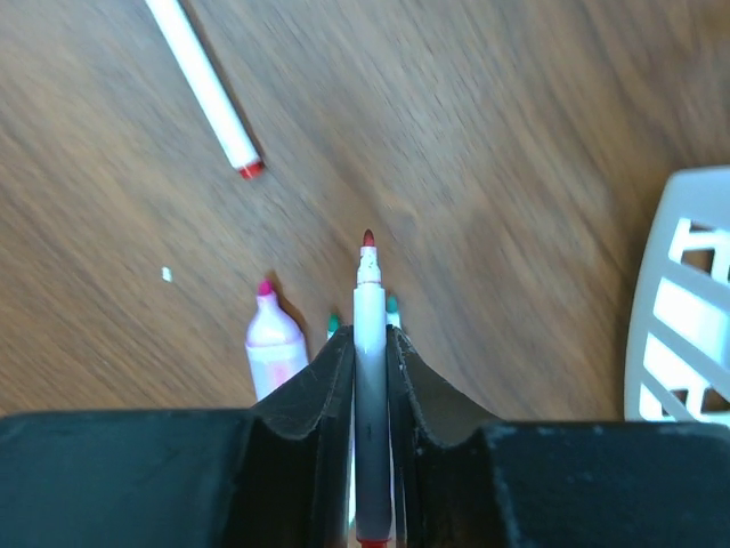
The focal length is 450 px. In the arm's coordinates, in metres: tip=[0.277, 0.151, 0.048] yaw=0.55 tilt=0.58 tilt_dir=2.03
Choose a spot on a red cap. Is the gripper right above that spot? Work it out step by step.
Red cap: at (252, 170)
Where the gripper would land: (369, 335)
Error right in the image ≈ -0.041 m
Error up in the image ≈ 0.051 m
Image right, in the arm's axes = (cos(yaw), sin(yaw)) = (cos(0.55), sin(0.55)) = (0.853, 0.523)
Image up, in the arm's axes = (-sin(yaw), cos(yaw)) = (-0.523, 0.853)
Move = error right × image right + error up × image up = -0.041 × (0.853, 0.523) + 0.051 × (-0.523, 0.853) = (-0.062, 0.022) m
Target = tip + move = (0.277, 0.151) + (-0.062, 0.022) = (0.215, 0.173) m
Length of the move = √((-0.062)² + 0.022²) = 0.066 m
Lined up (within 0.02 m)? 0.066 ≥ 0.02, so no
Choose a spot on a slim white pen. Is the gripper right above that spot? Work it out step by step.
Slim white pen: at (371, 379)
Where the gripper would land: (369, 335)
Error right in the image ≈ -0.001 m
Error up in the image ≈ 0.001 m
Image right, in the arm's axes = (cos(yaw), sin(yaw)) = (cos(0.55), sin(0.55)) = (0.853, 0.523)
Image up, in the arm's axes = (-sin(yaw), cos(yaw)) = (-0.523, 0.853)
Move = error right × image right + error up × image up = -0.001 × (0.853, 0.523) + 0.001 × (-0.523, 0.853) = (-0.001, 0.000) m
Target = tip + move = (0.277, 0.151) + (-0.001, 0.000) = (0.276, 0.151) m
Length of the move = √((-0.001)² + 0.000²) = 0.001 m
Lined up (within 0.02 m)? 0.001 < 0.02, so yes
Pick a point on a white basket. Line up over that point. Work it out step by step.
White basket: at (678, 354)
Where the gripper would land: (369, 335)
Error right in the image ≈ 0.103 m
Error up in the image ≈ -0.007 m
Image right, in the arm's axes = (cos(yaw), sin(yaw)) = (cos(0.55), sin(0.55)) = (0.853, 0.523)
Image up, in the arm's axes = (-sin(yaw), cos(yaw)) = (-0.523, 0.853)
Move = error right × image right + error up × image up = 0.103 × (0.853, 0.523) + (-0.007) × (-0.523, 0.853) = (0.092, 0.048) m
Target = tip + move = (0.277, 0.151) + (0.092, 0.048) = (0.369, 0.199) m
Length of the move = √(0.092² + 0.048²) = 0.104 m
Lined up to begin with (within 0.02 m)? 0.104 ≥ 0.02, so no
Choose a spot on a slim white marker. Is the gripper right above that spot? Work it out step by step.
Slim white marker: at (199, 79)
Where the gripper would land: (369, 335)
Error right in the image ≈ -0.056 m
Error up in the image ≈ 0.081 m
Image right, in the arm's axes = (cos(yaw), sin(yaw)) = (cos(0.55), sin(0.55)) = (0.853, 0.523)
Image up, in the arm's axes = (-sin(yaw), cos(yaw)) = (-0.523, 0.853)
Move = error right × image right + error up × image up = -0.056 × (0.853, 0.523) + 0.081 × (-0.523, 0.853) = (-0.090, 0.040) m
Target = tip + move = (0.277, 0.151) + (-0.090, 0.040) = (0.187, 0.191) m
Length of the move = √((-0.090)² + 0.040²) = 0.098 m
Lined up (within 0.02 m)? 0.098 ≥ 0.02, so no
